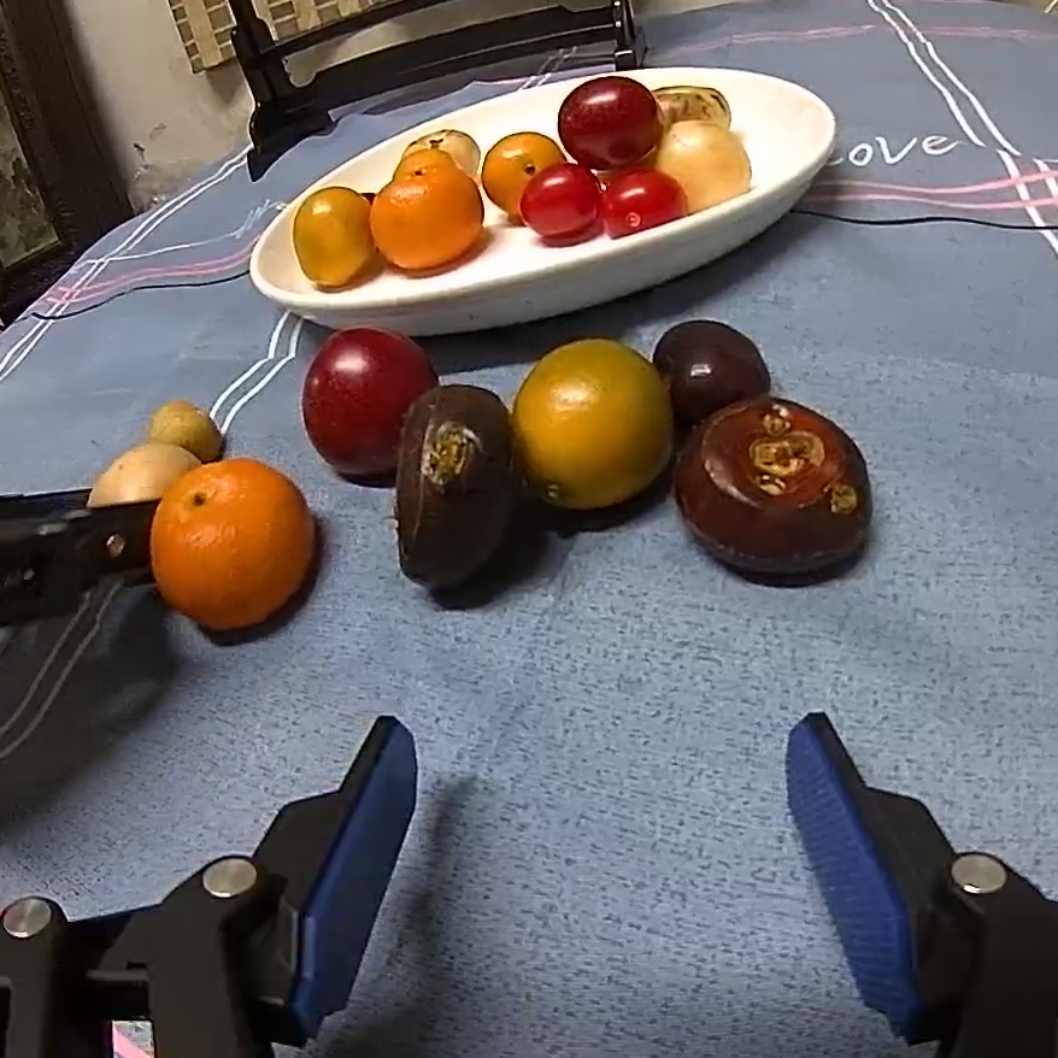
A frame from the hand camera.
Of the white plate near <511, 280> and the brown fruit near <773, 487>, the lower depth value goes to the brown fruit.
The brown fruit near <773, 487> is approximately 4 cm in width.
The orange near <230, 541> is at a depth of 16 cm.
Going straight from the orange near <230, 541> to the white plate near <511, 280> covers 10 cm.
